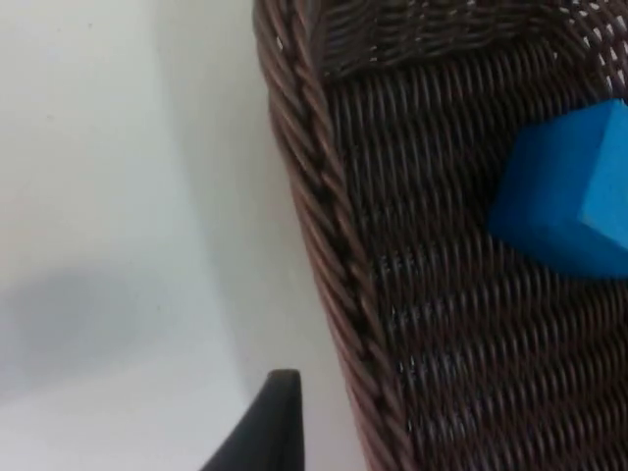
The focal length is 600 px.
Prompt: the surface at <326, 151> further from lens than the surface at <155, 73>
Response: Nope

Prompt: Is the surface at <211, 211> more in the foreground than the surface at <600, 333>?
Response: Yep

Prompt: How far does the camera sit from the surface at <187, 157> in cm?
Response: About 23.3cm.

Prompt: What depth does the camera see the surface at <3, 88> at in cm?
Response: Looks like 21.4cm.

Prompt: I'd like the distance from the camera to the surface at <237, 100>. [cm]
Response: It's roughly 24.0cm from the lens.

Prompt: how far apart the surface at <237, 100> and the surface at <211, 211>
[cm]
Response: Around 4.6cm, point to point.

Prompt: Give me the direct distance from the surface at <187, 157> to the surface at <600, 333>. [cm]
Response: Just about 19.9cm.

